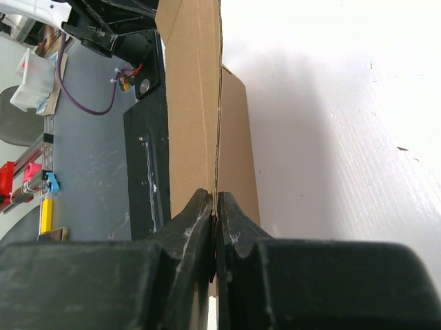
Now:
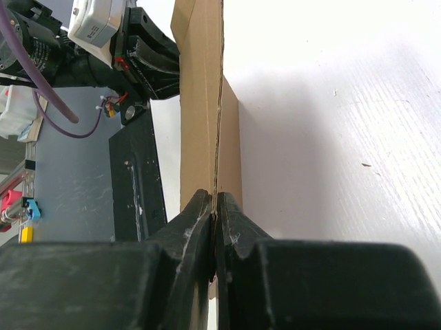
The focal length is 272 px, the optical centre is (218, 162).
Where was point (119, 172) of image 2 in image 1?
[133, 148]
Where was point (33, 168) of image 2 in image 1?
[51, 142]
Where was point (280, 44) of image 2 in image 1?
[309, 9]
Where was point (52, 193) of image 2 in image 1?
[69, 167]
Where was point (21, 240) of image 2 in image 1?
[41, 211]
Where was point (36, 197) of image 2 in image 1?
[54, 170]
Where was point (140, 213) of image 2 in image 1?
[155, 190]
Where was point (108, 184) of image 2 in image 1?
[123, 160]
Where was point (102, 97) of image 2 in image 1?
[116, 69]
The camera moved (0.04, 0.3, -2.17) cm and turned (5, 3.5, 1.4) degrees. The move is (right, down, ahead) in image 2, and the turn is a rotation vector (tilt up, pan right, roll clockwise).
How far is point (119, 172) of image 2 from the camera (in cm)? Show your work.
Same point in image 1: (133, 148)
Lens distortion: small
With the camera's turn undone = (133, 148) rotated by (-5, -3.5, -1.4) degrees = (114, 174)
Parallax in x = 114 - 119 = -5 px, too small to triangulate
Depth by eye ~ 53.9 cm
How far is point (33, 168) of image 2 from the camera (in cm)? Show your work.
Same point in image 1: (51, 142)
Lens distortion: small
With the camera's turn undone = (51, 142) rotated by (-5, -3.5, -1.4) degrees = (27, 170)
Parallax in x = 27 - 33 = -6 px, too small to triangulate
Depth by eye ~ 81.1 cm
